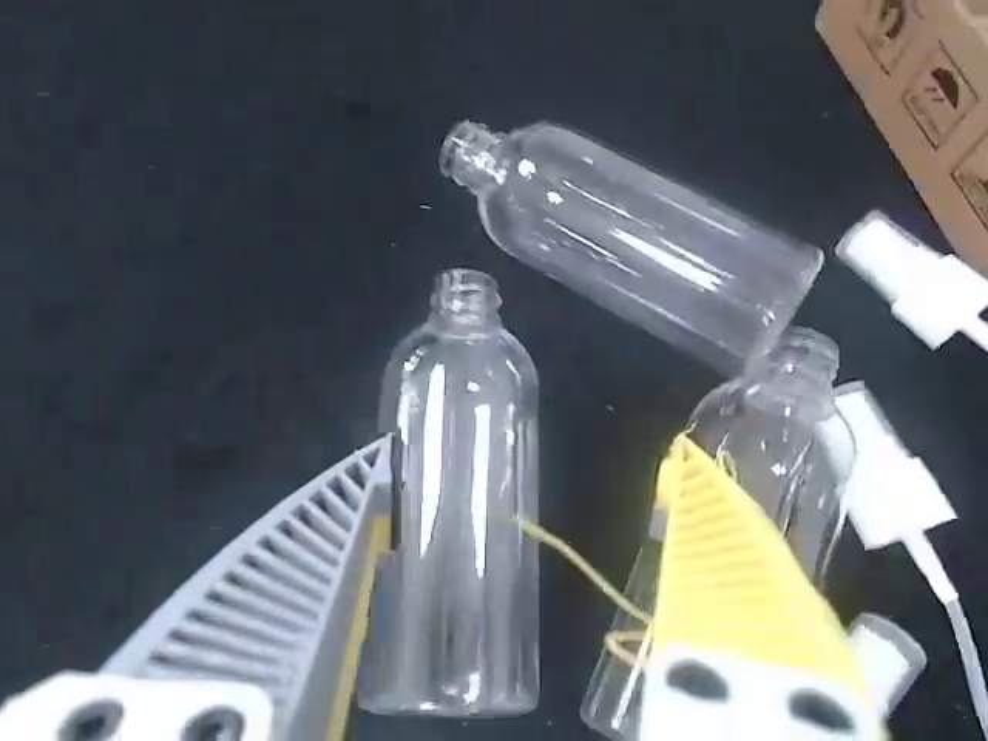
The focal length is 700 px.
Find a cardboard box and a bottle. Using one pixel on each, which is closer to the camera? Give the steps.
Cardboard box: pixel (911, 54), depth ~ 22.6 cm
Bottle: pixel (681, 266), depth ~ 20.0 cm
Comparison: 20.0 < 22.6
Closer to the camera: bottle
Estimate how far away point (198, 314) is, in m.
0.236
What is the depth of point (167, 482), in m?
0.216
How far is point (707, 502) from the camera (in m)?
0.114
